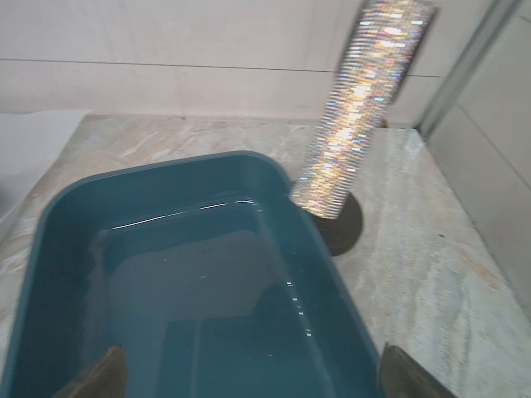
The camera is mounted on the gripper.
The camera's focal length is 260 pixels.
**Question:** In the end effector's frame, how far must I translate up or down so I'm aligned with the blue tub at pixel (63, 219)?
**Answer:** You'd move 3.8cm down.

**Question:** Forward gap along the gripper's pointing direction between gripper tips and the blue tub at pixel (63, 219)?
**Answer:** Something like 16.6cm.

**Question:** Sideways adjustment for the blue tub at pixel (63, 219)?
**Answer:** For the blue tub at pixel (63, 219): 19.4cm left.

